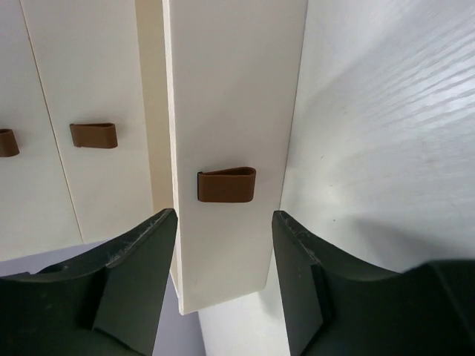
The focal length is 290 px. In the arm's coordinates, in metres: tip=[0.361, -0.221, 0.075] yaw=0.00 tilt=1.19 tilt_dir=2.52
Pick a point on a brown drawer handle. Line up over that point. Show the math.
Brown drawer handle: pixel (228, 185)
Going straight down, the gripper lands at: (317, 197)
Error right in the image ~ -0.035 m
Error up in the image ~ 0.003 m
Image right, in the arm's axes = (cos(yaw), sin(yaw)) = (cos(0.00), sin(0.00)) = (1.000, 0.000)
Image up, in the arm's axes = (-sin(yaw), cos(yaw)) = (0.000, 1.000)
Move = error right * image right + error up * image up = -0.035 * (1.000, 0.000) + 0.003 * (0.000, 1.000) = (-0.035, 0.003) m
New position = tip + move = (0.361, -0.221) + (-0.035, 0.003) = (0.326, -0.218) m
Length of the move = sqrt((-0.035)**2 + 0.003**2) = 0.035 m
Lined up to begin with (within 0.02 m)? 0.035 >= 0.02, so no
